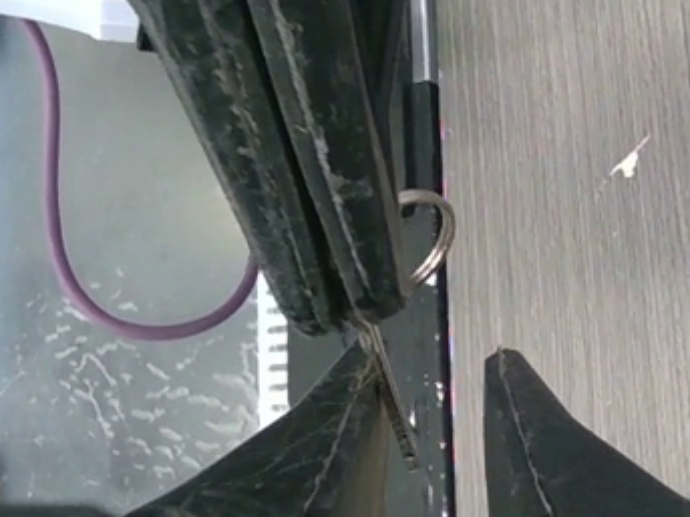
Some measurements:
1. What's the camera depth reading for point x=411, y=373?
437 millimeters.
2. Which is nearer in depth, point x=582, y=463 or point x=119, y=262?
Point x=582, y=463.
3. How far off is point x=127, y=457 from whoever took this picture?
579 millimeters.
4. What's the distance from my viewpoint to point x=224, y=232?
539 millimeters.
5. How much distance lies between point x=127, y=457 and point x=618, y=212, point to point?
363 millimeters.
6. From this vantage point, how far off is point x=97, y=499?
596 millimeters.
7. Range to point x=618, y=212?
369 millimeters.
